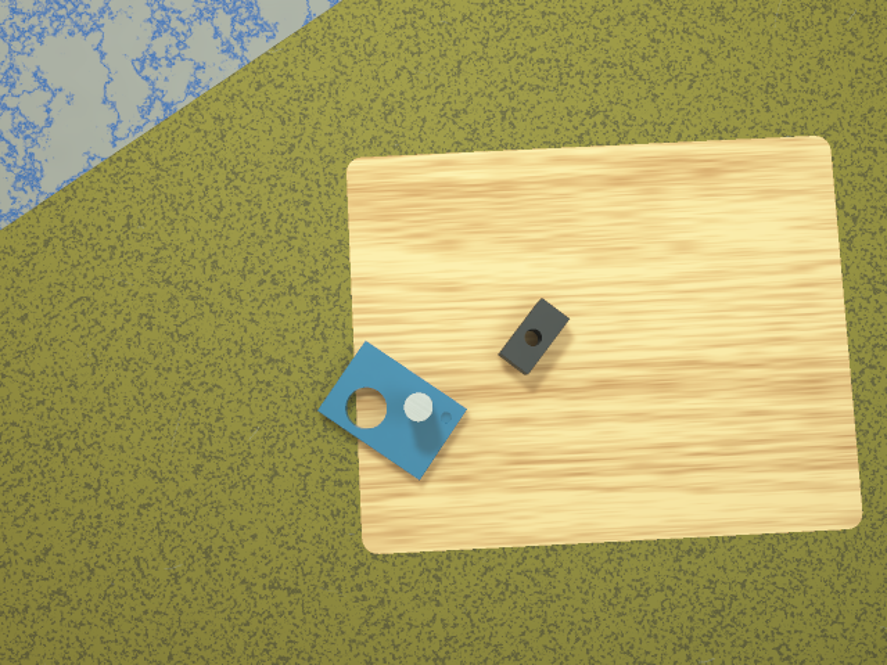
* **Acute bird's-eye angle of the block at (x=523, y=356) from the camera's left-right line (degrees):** 53
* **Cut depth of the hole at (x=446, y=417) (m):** 0.004
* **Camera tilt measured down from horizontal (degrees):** 86
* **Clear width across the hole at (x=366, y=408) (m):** 0.039
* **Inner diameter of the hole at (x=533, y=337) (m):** 0.016
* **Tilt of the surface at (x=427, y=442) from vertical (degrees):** 90
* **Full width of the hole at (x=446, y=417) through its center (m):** 0.010
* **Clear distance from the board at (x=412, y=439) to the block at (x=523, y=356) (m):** 0.059
